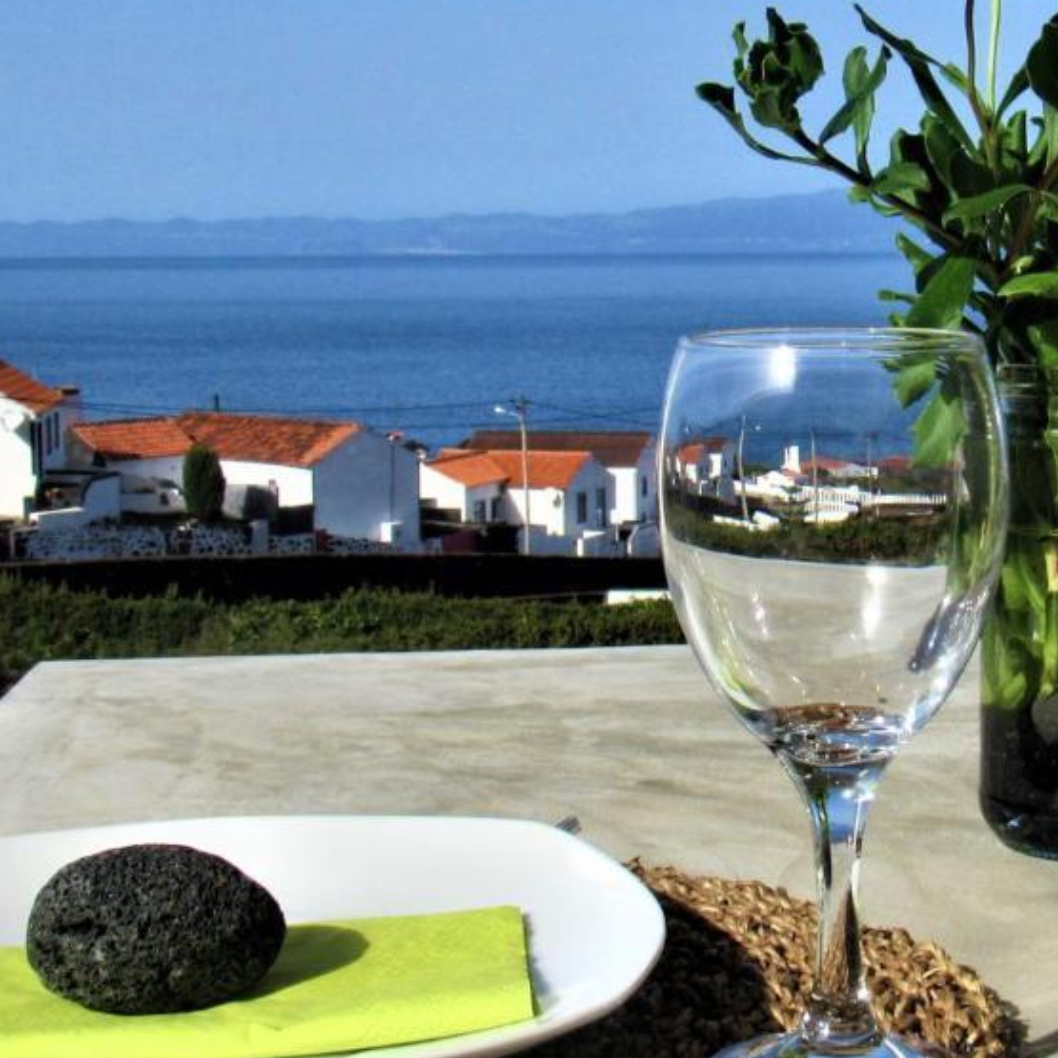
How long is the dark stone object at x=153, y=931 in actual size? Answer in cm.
6.2 centimeters
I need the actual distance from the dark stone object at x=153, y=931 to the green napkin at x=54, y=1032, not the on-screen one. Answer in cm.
3.4 centimeters
